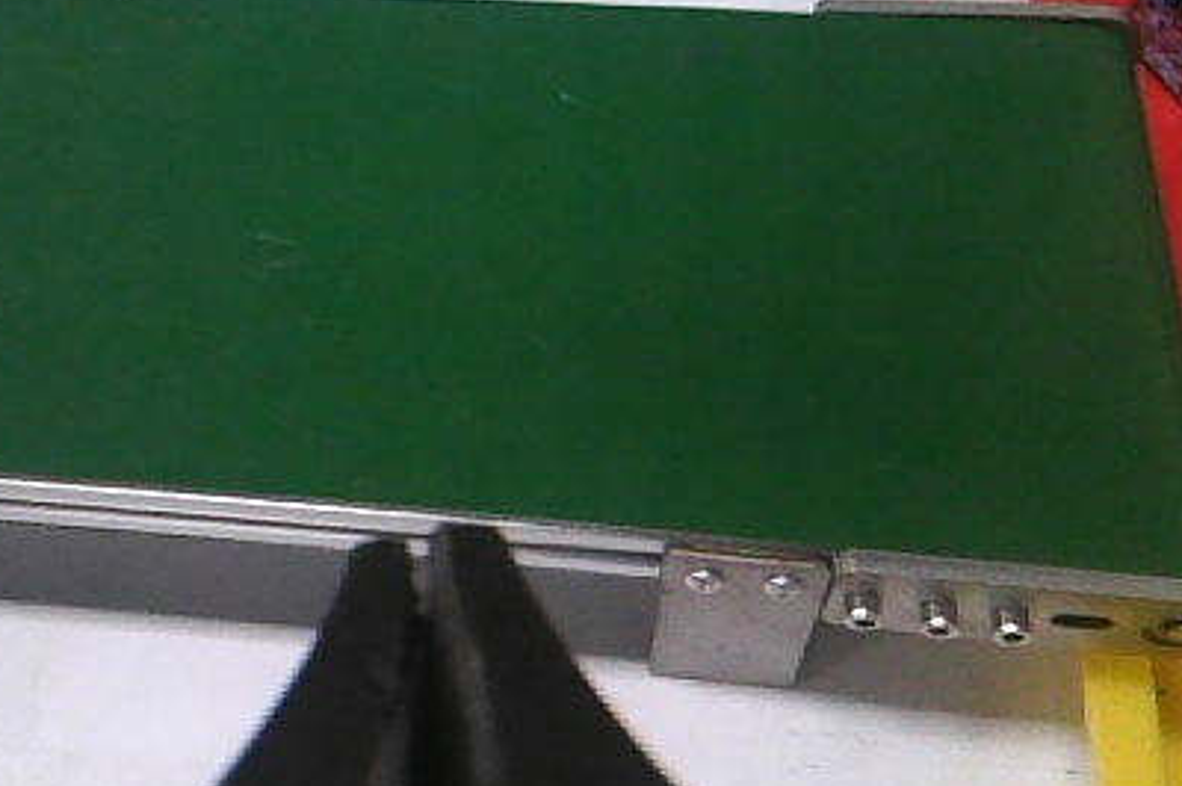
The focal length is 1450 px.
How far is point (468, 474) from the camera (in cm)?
30.6
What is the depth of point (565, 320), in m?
0.326
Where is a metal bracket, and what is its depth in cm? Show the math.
Position in the image: (740, 610)
Endpoints: (659, 605), (815, 620)
Apparent size = sqrt((815 - 659)^2 + (620 - 605)^2) = 157 px
Physical size: about 3.2 cm
Depth = focal length * physical size / apparent size = 1450 * 3.2 / 157 = 29.6 cm
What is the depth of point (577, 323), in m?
0.325
